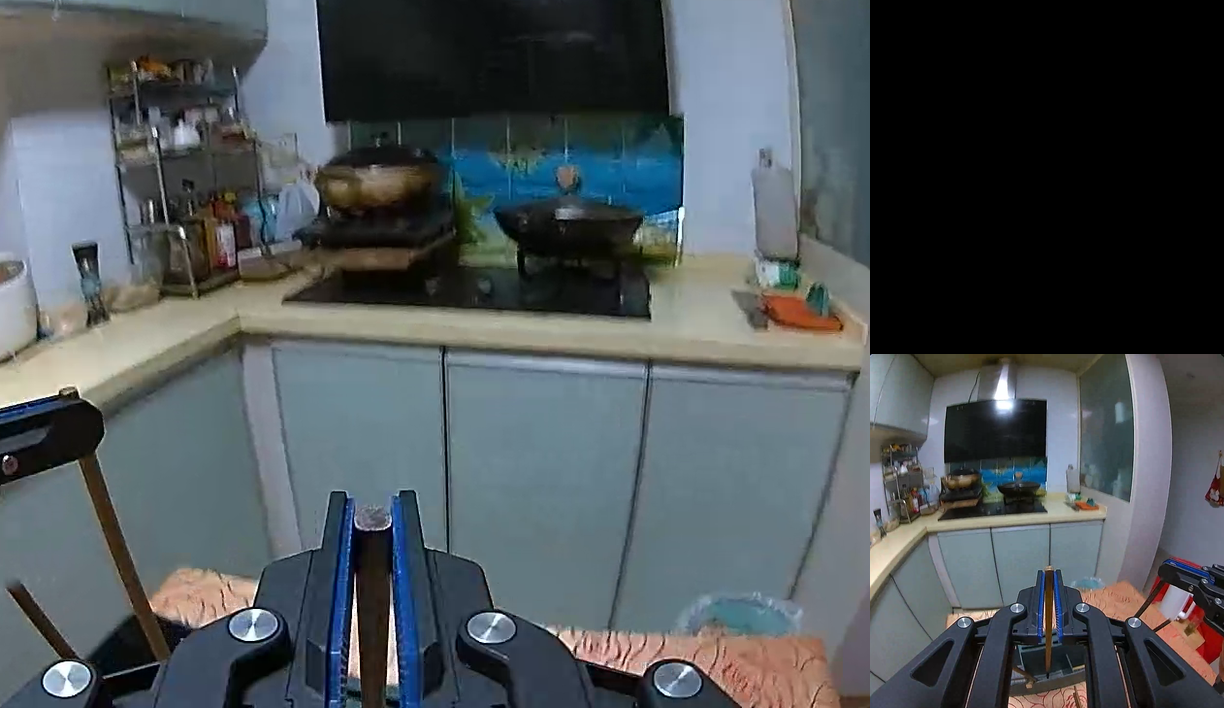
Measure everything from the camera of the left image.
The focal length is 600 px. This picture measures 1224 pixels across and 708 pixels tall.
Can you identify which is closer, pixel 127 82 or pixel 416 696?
pixel 416 696

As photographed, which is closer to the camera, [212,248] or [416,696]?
[416,696]

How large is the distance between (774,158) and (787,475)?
78.5cm

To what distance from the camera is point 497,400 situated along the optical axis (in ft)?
3.512

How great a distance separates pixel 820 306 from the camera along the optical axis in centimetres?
93.0

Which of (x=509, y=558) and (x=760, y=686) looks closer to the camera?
(x=760, y=686)

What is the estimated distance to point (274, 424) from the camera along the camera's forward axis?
125.6cm

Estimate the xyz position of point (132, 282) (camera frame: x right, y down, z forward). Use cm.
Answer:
(-72.8, -17.8, 130.4)

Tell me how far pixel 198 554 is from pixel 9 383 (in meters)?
0.513

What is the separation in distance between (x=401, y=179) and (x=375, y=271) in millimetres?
258

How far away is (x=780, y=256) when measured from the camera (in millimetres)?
1221

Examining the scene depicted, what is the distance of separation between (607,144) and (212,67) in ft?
3.510

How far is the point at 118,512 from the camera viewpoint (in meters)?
0.886

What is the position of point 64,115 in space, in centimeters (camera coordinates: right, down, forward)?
(-82.6, -55.5, 108.9)

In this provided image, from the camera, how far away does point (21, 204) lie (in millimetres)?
1017

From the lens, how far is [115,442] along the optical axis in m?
0.879

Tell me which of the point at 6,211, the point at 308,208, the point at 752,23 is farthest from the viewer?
the point at 308,208

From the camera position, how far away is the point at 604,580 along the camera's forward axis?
3.699 ft

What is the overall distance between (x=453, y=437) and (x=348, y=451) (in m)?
0.237

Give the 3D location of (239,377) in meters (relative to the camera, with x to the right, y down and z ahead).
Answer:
(-0.416, 0.049, 1.227)

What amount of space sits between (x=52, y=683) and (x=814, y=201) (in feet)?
4.817

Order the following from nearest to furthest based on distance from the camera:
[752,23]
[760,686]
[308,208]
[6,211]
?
[760,686] < [6,211] < [752,23] < [308,208]

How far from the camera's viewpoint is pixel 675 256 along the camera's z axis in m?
1.409
